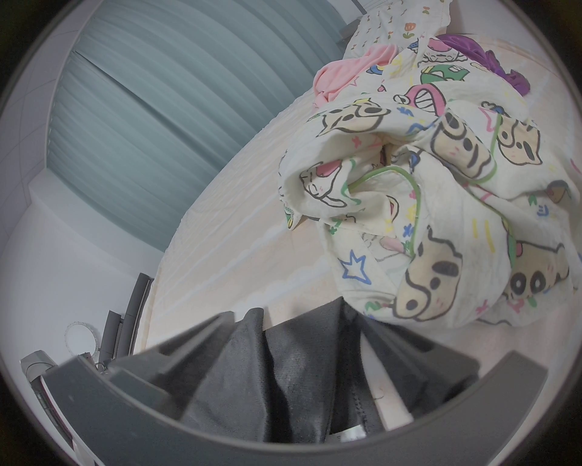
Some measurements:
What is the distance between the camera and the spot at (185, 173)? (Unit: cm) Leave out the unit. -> 130.4
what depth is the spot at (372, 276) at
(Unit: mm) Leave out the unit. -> 87
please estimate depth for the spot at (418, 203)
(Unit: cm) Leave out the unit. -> 6.5
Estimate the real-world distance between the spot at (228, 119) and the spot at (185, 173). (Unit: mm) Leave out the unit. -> 684
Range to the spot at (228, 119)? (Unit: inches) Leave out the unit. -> 40.6
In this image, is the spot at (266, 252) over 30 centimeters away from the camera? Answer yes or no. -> No.
